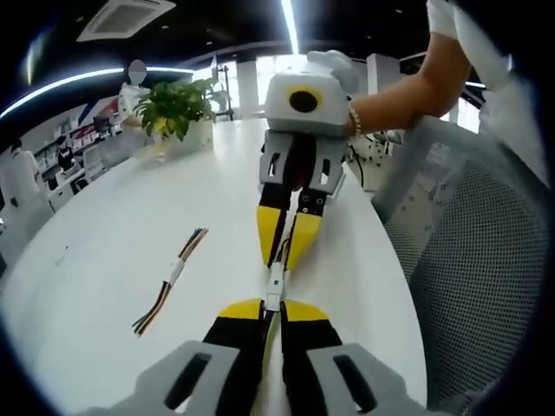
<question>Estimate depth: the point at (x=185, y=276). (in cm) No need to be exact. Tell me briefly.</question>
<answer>The range from the camera to the point at (x=185, y=276) is 17 cm.</answer>
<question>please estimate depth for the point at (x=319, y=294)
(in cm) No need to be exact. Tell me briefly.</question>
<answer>The point at (x=319, y=294) has a depth from the camera of 15 cm.</answer>
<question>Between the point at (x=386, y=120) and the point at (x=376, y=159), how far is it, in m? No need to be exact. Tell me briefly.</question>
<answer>Measured in 3D, the distance from the point at (x=376, y=159) to the point at (x=386, y=120) is 3.11 m.</answer>
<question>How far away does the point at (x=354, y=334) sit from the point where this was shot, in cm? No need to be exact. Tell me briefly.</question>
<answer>The camera is separated from the point at (x=354, y=334) by 11 cm.</answer>
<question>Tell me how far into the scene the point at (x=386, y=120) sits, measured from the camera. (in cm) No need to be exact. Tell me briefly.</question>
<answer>The estimated depth of the point at (x=386, y=120) from the camera is 21 cm.</answer>
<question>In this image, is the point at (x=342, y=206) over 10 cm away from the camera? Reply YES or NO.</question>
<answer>YES.</answer>
